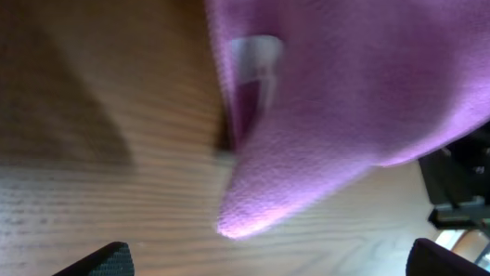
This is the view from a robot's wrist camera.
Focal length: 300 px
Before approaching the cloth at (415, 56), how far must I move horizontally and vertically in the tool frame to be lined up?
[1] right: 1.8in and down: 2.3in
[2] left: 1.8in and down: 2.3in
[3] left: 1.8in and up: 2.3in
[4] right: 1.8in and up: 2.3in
[4]
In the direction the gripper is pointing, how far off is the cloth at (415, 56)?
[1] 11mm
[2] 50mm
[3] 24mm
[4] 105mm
[3]
